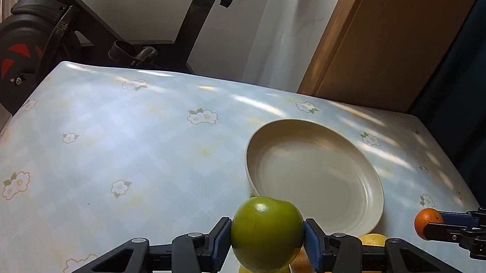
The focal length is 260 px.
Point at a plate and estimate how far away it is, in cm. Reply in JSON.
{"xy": [316, 171], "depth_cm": 35.4}
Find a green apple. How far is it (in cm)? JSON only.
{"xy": [266, 234], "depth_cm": 13.0}
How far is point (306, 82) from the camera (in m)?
0.570
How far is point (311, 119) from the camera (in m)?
0.446
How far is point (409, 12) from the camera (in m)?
0.409
